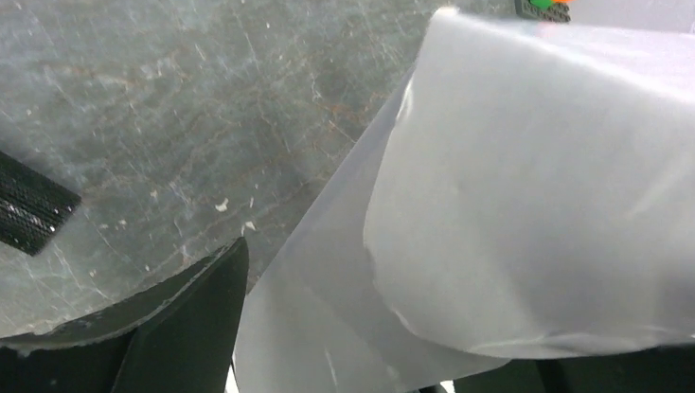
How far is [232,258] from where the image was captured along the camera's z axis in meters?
0.12

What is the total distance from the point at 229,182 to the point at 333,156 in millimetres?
96

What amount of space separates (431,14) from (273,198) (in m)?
0.29

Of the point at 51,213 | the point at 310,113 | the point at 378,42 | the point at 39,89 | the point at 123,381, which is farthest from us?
the point at 378,42

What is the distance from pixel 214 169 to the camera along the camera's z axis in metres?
0.29

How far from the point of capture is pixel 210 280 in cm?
10.4

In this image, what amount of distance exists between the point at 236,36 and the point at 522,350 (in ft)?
1.02

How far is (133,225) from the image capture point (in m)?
0.26

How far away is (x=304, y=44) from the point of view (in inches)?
13.91

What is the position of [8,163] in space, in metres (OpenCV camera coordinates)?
(-0.172, -0.017, 0.205)

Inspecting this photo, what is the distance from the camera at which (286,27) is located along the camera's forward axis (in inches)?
13.60

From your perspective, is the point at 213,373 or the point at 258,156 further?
the point at 258,156

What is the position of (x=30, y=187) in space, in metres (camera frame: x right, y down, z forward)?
(-0.162, -0.004, 0.206)

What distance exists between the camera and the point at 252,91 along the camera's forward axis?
0.32 m

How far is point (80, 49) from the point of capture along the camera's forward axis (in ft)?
0.84

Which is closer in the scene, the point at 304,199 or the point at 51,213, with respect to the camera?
the point at 51,213

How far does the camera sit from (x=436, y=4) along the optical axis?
464mm

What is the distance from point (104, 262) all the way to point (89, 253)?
10mm

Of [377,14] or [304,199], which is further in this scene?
[377,14]

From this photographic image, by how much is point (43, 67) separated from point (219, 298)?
0.739 ft

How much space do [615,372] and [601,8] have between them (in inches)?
28.76

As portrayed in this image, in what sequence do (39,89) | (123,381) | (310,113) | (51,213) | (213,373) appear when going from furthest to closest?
(310,113) > (39,89) > (51,213) > (213,373) > (123,381)

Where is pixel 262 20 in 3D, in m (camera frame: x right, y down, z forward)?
(-0.069, -0.144, 0.334)
